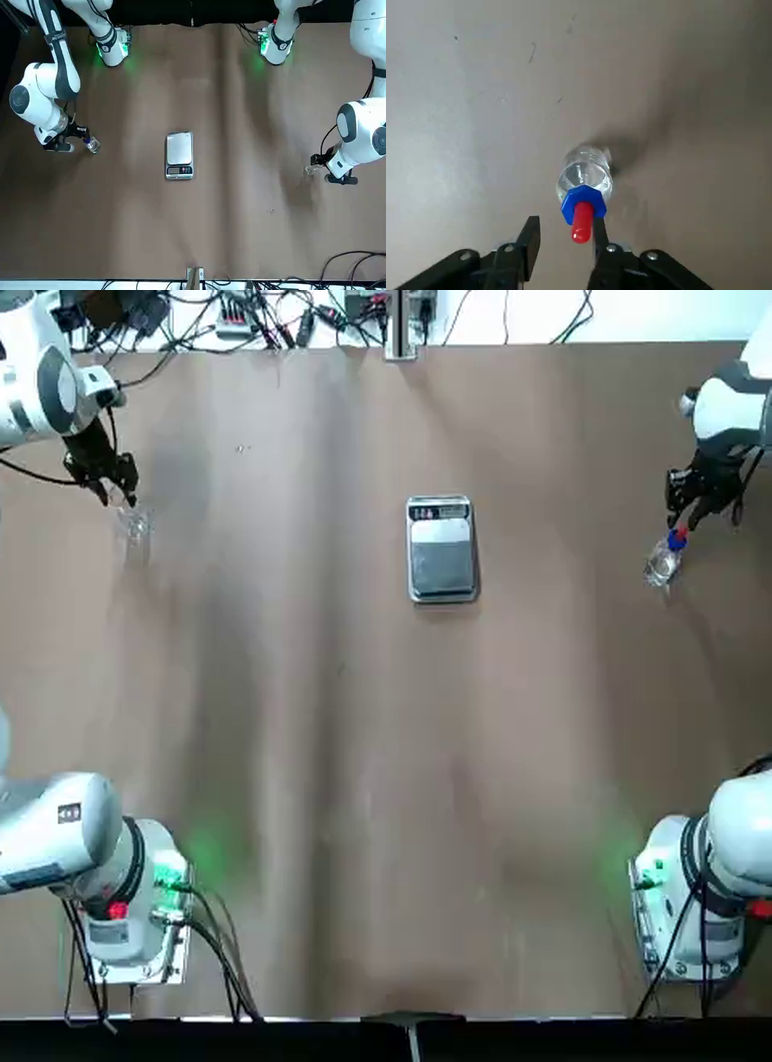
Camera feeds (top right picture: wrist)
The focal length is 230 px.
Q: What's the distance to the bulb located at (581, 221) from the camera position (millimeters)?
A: 165 millimetres
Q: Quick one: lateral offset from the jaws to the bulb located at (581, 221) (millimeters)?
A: right 10 millimetres
